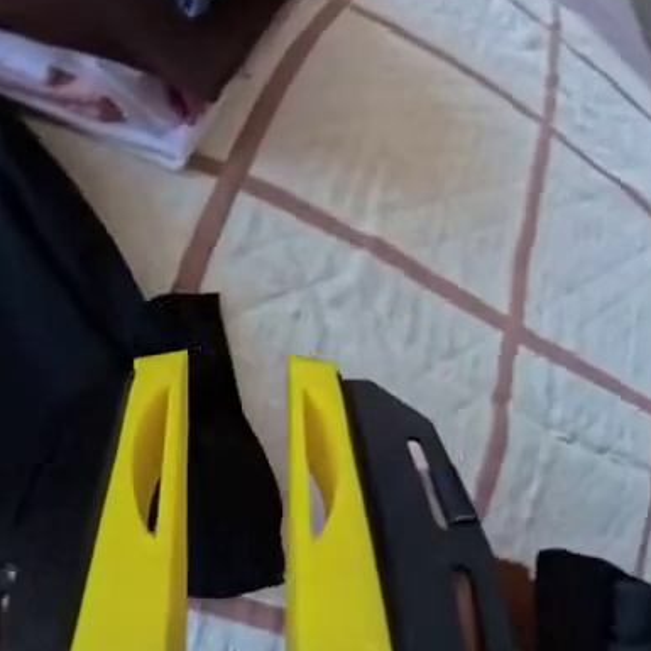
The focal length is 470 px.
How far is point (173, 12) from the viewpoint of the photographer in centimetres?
13.6

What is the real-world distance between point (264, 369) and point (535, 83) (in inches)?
14.23

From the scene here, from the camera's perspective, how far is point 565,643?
0.427 ft

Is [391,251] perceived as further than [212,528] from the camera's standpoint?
Yes

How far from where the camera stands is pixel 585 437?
0.942ft

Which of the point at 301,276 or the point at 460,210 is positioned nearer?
the point at 301,276

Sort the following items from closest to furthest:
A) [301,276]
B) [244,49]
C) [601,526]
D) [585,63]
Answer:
[244,49]
[301,276]
[601,526]
[585,63]

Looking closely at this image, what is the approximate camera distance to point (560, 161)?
1.173 feet

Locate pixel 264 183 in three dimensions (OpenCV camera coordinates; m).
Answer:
(-0.029, -0.074, 0.241)

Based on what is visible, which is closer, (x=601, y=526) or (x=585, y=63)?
(x=601, y=526)

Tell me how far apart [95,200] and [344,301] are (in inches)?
5.09

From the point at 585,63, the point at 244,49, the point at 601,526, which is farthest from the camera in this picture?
the point at 585,63

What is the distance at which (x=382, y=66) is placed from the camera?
0.307m

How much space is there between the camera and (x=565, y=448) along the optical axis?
0.276m

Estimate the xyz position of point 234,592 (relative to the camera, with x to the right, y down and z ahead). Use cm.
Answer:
(-3.6, 10.9, 17.1)

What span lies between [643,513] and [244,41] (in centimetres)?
38.3

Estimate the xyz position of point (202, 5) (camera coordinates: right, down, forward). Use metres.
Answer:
(-0.034, -0.104, 0.133)

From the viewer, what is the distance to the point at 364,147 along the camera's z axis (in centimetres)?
27.5

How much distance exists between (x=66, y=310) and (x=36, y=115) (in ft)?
0.405

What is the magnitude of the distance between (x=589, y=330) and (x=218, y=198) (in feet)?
0.849

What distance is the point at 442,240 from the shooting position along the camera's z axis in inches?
10.91

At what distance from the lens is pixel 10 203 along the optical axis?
160mm

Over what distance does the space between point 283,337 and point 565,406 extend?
0.190 metres
